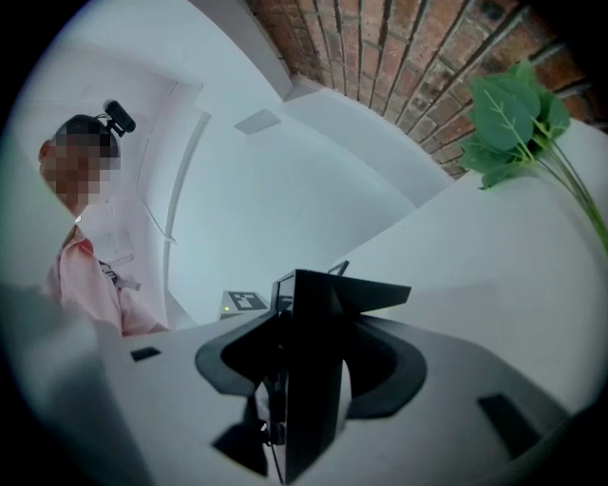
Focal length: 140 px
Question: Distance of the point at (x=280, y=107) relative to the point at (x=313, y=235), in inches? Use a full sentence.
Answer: Taking depth into account, the point at (x=313, y=235) and the point at (x=280, y=107) are 26.5 inches apart.

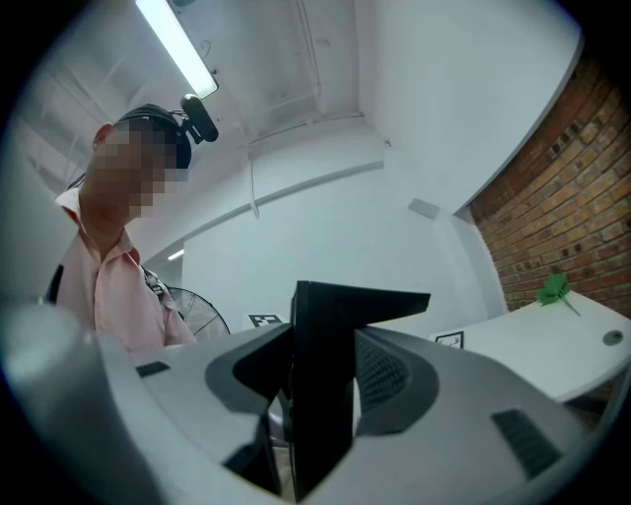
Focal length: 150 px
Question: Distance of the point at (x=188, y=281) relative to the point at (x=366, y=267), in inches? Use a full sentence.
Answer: Taking depth into account, the point at (x=366, y=267) and the point at (x=188, y=281) are 64.6 inches apart.

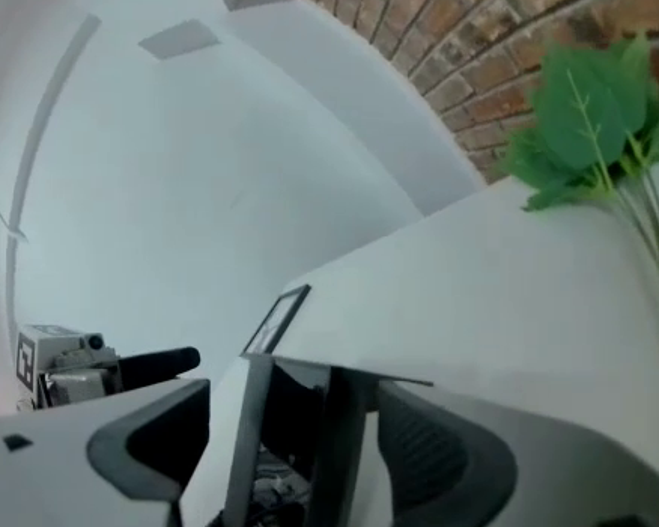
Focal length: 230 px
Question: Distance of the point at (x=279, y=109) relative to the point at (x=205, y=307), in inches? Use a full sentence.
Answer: Taking depth into account, the point at (x=205, y=307) and the point at (x=279, y=109) are 30.4 inches apart.

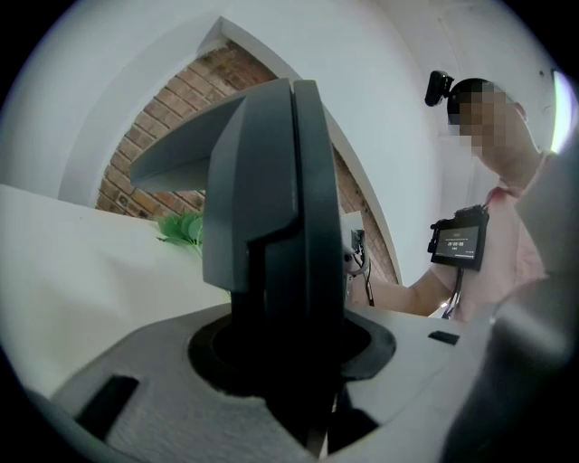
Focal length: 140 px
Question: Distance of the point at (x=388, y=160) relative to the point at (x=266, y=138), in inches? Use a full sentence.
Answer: Taking depth into account, the point at (x=266, y=138) and the point at (x=388, y=160) are 34.1 inches apart.

